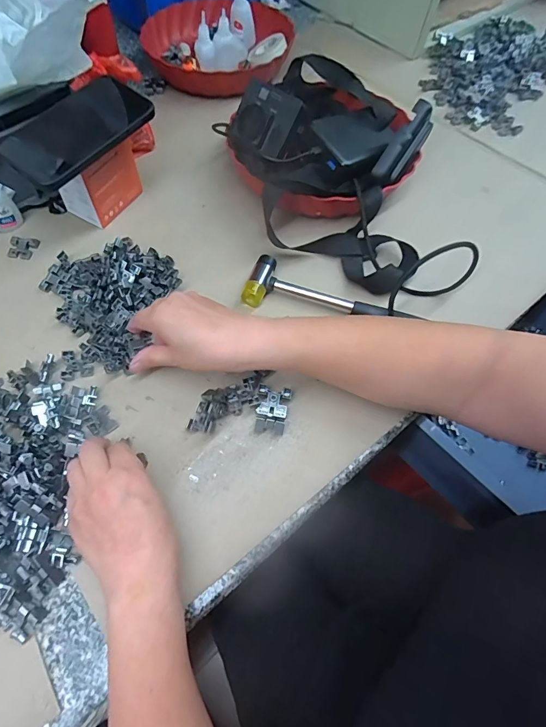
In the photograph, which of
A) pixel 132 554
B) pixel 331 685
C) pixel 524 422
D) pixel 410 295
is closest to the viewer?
pixel 132 554

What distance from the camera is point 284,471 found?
1.167ft

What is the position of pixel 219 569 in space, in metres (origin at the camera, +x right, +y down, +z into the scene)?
(-0.045, 0.172, 0.309)

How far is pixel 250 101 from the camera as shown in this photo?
20.36 inches

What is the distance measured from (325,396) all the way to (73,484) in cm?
23.9

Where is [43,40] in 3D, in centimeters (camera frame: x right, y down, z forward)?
(-22.7, -31.4, 38.0)

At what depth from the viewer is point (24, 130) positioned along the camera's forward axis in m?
0.429

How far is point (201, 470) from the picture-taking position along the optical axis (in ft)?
1.138

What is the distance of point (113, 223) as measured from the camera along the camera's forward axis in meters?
0.493

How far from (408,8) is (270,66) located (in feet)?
1.022

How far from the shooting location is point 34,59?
1.261ft

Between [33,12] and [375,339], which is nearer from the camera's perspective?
[375,339]

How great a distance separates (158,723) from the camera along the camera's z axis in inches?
8.19

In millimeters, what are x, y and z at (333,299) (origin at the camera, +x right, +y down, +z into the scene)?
(64, -67, 444)

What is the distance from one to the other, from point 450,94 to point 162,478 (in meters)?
0.744

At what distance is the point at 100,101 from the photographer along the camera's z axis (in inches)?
18.73

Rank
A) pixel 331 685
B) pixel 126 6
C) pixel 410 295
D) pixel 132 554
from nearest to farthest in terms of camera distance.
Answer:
pixel 132 554 < pixel 331 685 < pixel 410 295 < pixel 126 6

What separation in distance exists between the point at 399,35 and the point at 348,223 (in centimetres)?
52.4

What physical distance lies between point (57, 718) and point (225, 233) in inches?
19.54

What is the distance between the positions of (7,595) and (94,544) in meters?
0.091

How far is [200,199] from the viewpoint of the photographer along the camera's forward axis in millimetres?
536

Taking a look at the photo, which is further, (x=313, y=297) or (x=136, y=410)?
(x=313, y=297)

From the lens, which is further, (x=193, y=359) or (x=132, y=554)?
(x=193, y=359)
